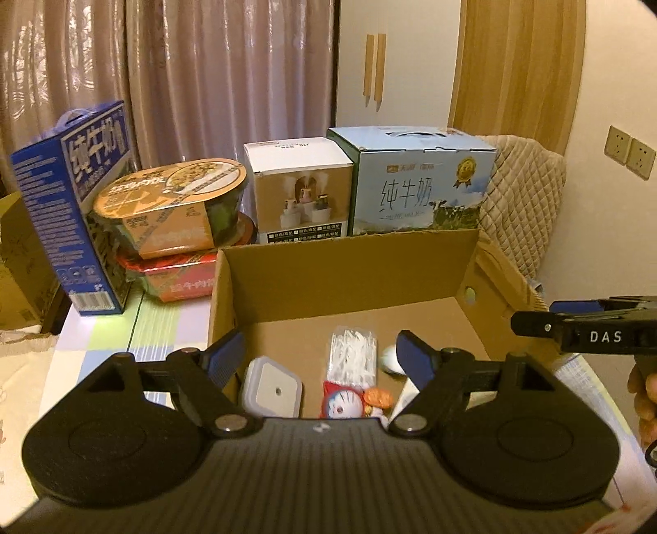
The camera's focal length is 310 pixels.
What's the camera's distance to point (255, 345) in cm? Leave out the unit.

37.2

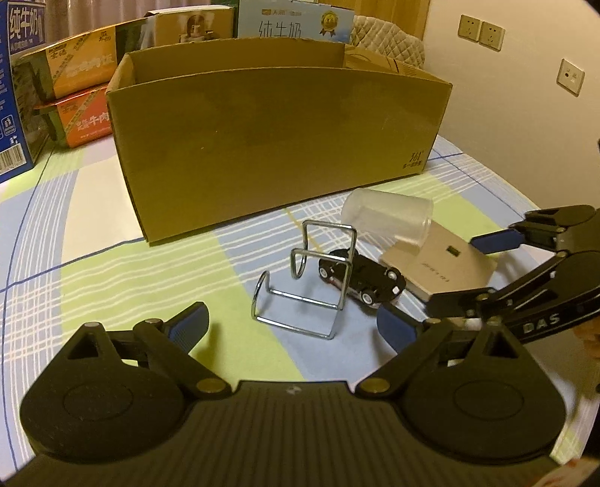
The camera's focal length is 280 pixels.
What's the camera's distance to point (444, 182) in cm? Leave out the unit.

33.0

